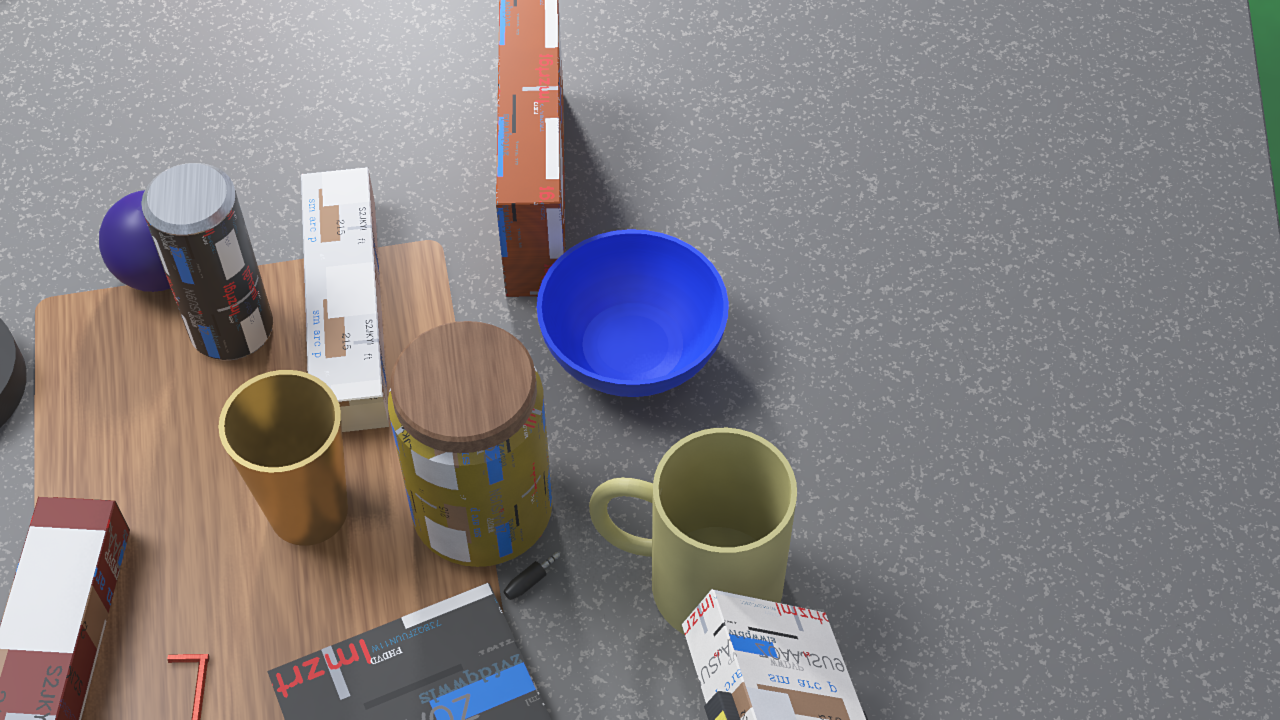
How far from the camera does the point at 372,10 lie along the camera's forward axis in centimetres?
127.0

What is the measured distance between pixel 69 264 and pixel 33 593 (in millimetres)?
262

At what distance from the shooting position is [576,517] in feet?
3.391

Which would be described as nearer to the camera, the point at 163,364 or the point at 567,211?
the point at 163,364

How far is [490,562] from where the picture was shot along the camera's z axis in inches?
39.53

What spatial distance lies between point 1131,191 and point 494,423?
0.507 m

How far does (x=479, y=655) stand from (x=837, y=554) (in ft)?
0.707

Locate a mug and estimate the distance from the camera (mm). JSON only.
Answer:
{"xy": [710, 509], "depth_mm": 1008}

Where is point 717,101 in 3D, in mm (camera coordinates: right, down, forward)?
(54, -180, 1220)

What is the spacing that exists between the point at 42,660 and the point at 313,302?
0.268 meters

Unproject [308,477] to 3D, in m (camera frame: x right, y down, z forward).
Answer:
(-0.180, 0.064, 0.949)

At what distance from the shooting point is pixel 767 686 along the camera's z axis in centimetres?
85.9

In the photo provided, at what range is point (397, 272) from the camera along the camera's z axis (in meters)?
1.134

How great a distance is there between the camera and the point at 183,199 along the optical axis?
99.5 centimetres

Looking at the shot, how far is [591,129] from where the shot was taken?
120.5 cm

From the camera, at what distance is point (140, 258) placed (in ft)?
3.538

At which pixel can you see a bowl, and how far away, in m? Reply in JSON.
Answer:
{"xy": [632, 312], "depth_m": 1.113}

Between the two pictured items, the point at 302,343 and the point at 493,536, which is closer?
the point at 493,536

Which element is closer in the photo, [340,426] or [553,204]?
[340,426]
